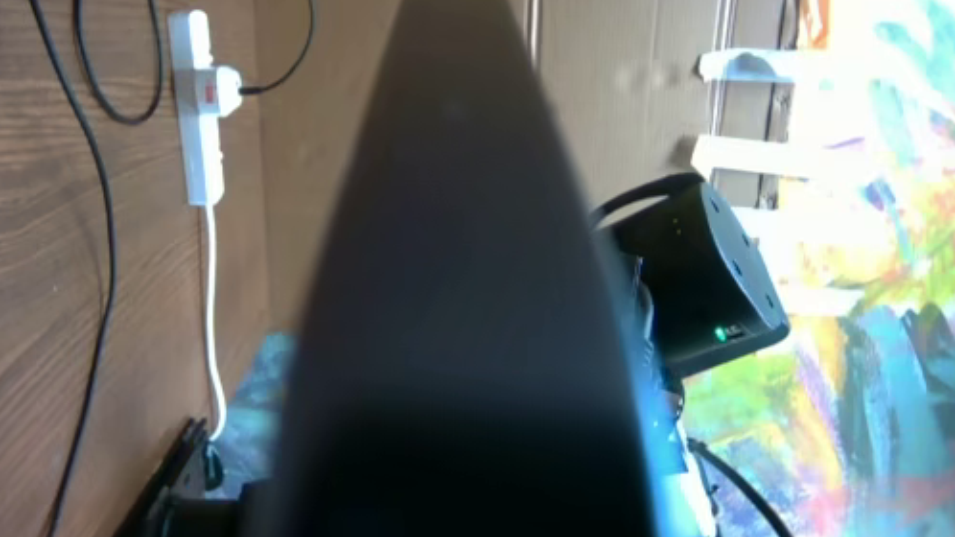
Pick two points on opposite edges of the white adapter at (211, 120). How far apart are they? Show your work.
True size ~ 20.6 cm
Edge pixels: (199, 9), (220, 198)
Size in the image = sqrt((220 - 199)**2 + (198 - 9)**2) = 190 px
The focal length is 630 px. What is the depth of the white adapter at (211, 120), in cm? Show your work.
Depth = focal length * true size / size in the image = 630 * 20.6 / 190 = 68.3 cm
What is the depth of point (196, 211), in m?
0.712
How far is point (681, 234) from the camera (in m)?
0.214
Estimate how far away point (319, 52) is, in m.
1.006
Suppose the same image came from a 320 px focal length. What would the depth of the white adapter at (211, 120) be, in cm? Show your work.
Depth = focal length * true size / size in the image = 320 * 20.6 / 190 = 34.7 cm
